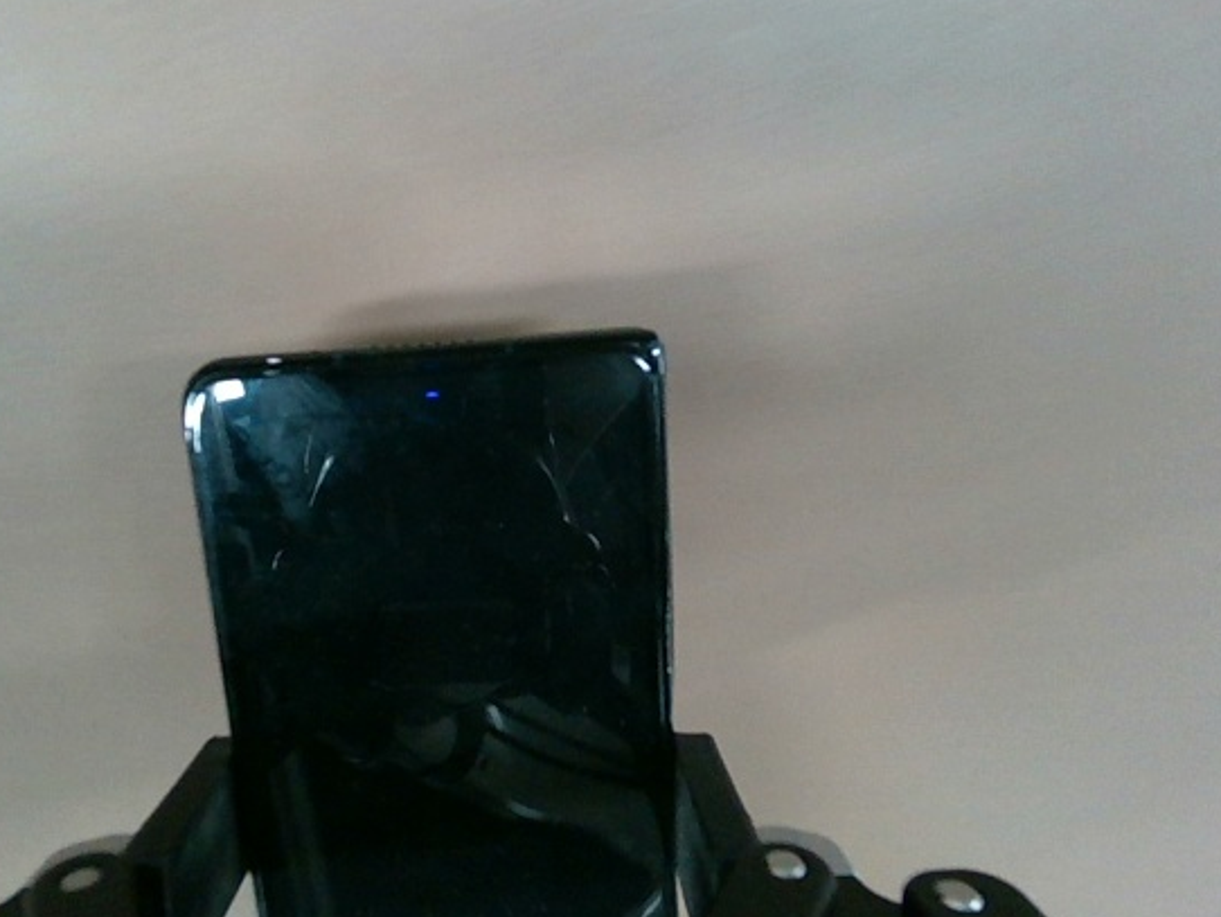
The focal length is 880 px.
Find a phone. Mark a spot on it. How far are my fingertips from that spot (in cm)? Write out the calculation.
Where the fingertips would meet: at (463, 765), depth ≈ 16.4 cm
Phone: at (433, 521), depth ≈ 13.1 cm
Forward = object depth - fingertip depth = 13.1 - 16.4 = -3.3 cm
Right of the fingertips ≈ -0.2 cm
Down from the fingertips ≈ -4.9 cm
Total distance = sqrt(forward^2 + right^2 + down^2) = sqrt((-3.3)^2 + (-0.2)^2 + (-4.9)^2) = 5.9 cm
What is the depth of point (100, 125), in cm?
14.3
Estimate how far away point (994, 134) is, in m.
0.17
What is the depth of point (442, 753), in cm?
13.9
